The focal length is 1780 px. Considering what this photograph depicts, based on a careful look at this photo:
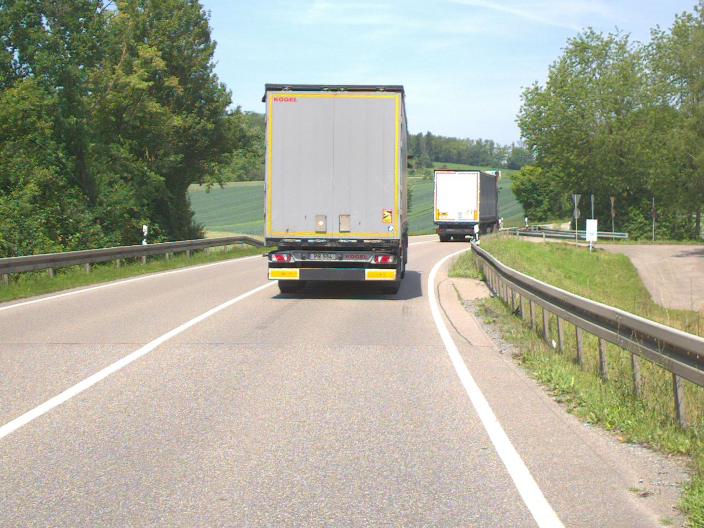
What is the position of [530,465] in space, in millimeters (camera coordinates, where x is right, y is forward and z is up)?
(1113, 11101, -1247)

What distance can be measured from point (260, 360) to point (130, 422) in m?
5.80

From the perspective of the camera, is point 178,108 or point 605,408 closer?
point 605,408

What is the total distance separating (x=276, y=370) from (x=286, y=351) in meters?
2.33

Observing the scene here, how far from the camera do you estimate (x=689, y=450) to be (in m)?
11.4

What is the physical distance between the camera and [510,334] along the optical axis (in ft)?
78.4

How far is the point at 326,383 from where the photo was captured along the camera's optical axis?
1658 centimetres

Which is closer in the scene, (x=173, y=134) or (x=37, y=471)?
(x=37, y=471)

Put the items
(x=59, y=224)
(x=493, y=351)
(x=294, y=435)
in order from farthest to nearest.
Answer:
1. (x=59, y=224)
2. (x=493, y=351)
3. (x=294, y=435)

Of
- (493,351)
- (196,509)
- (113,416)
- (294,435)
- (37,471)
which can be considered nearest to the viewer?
(196,509)

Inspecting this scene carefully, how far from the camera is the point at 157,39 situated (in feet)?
221

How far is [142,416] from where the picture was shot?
13817 millimetres

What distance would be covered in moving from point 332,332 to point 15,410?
9724 millimetres

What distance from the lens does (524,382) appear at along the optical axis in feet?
55.6

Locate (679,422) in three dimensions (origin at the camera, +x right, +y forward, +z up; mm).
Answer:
(2229, 12139, -1071)

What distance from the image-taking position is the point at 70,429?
12864mm

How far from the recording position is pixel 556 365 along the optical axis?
18.1 m

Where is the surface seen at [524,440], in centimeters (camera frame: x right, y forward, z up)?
(120, 1235, -121)

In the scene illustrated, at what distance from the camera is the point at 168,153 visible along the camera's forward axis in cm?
6893

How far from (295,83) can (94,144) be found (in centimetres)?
2751

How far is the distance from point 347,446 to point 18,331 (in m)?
12.4

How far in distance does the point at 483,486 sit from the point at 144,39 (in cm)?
5605

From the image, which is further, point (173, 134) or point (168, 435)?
point (173, 134)
